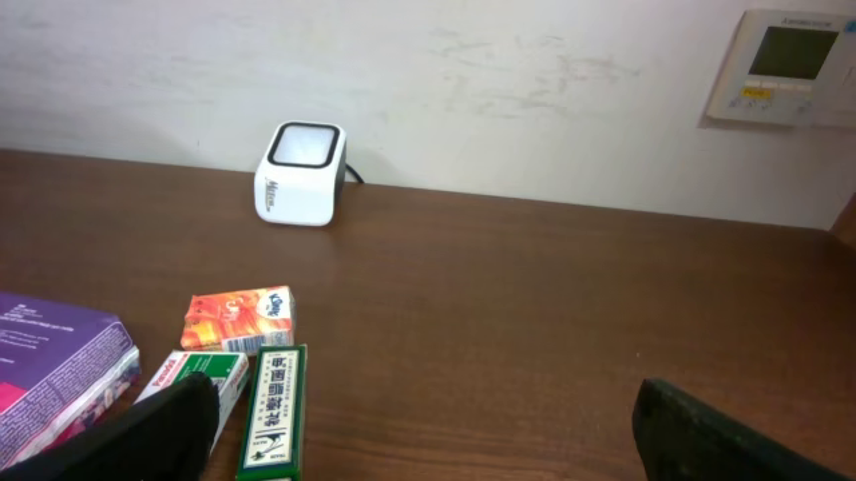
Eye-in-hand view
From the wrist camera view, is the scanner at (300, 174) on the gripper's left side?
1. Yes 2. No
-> 1.
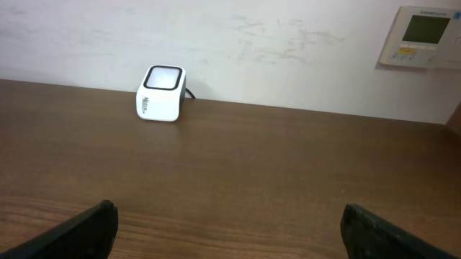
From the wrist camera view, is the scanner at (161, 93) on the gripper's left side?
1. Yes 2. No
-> 1.
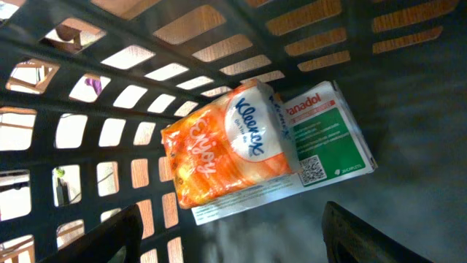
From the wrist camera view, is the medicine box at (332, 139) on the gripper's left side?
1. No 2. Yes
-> 1.
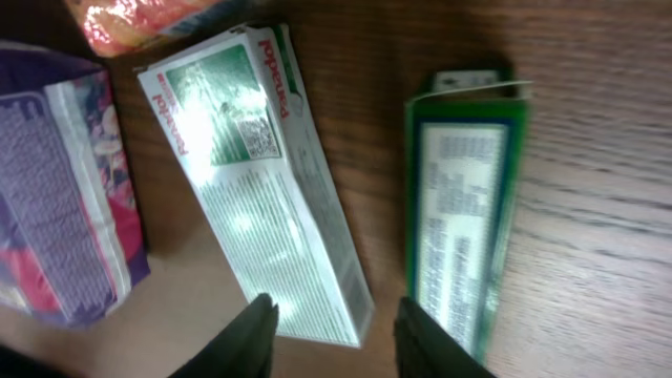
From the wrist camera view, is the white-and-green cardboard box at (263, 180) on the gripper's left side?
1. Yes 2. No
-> 1.
